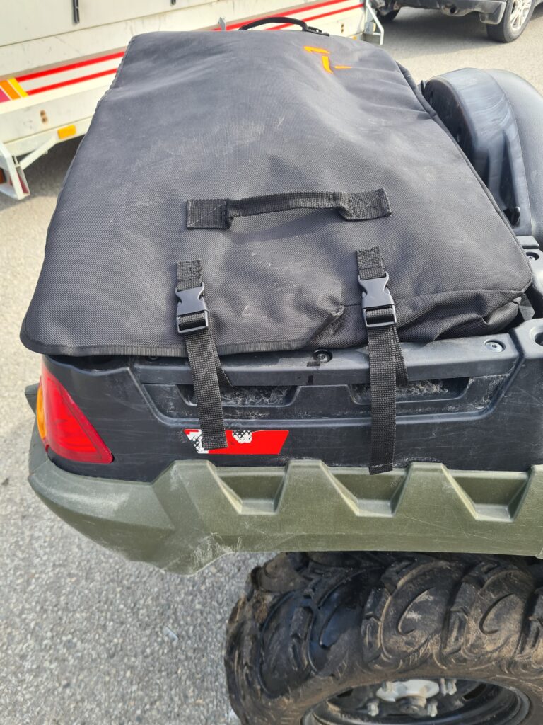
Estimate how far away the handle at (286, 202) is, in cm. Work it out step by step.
Edge pixels: (186, 216), (389, 202)
Actual size ~ 22.0 cm
Apparent size = sqrt((389 - 186)**2 + (216 - 202)**2) = 203 px
Focal length ~ 540 px
Depth = focal length * actual size / apparent size = 540 * 22.0 / 203 = 58.5 cm
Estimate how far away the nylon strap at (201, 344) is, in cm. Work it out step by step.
Edge pixels: (181, 261), (222, 448)
Actual size ~ 19.1 cm
Apparent size = sqrt((222 - 181)**2 + (448 - 261)**2) = 191 px
Depth = focal length * actual size / apparent size = 540 * 19.1 / 191 = 54.0 cm
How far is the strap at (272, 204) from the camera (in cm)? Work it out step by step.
Edge pixels: (186, 215), (389, 202)
Actual size ~ 22.0 cm
Apparent size = sqrt((389 - 186)**2 + (215 - 202)**2) = 203 px
Depth = focal length * actual size / apparent size = 540 * 22.0 / 203 = 58.5 cm
